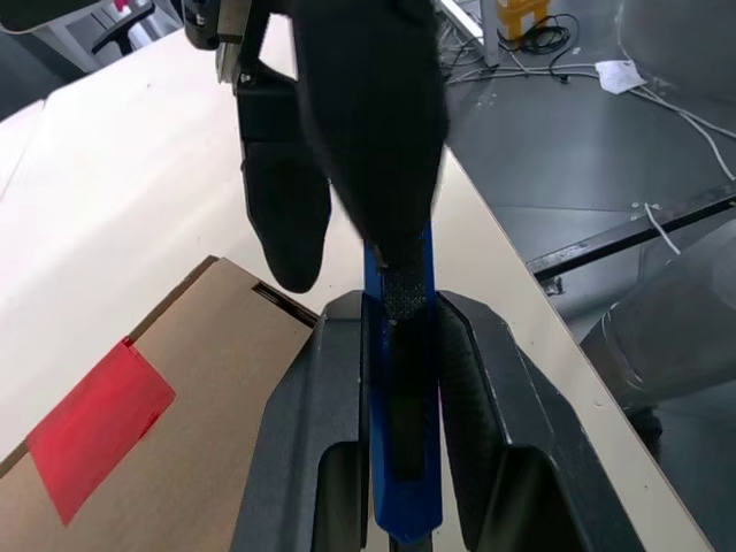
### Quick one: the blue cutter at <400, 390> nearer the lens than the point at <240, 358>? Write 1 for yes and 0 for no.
1

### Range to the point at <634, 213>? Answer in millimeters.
976

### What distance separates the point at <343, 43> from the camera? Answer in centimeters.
7.2

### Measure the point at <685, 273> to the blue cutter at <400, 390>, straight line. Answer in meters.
0.332

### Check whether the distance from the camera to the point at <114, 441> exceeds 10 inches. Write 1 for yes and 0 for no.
0

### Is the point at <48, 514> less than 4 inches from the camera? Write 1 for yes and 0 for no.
0

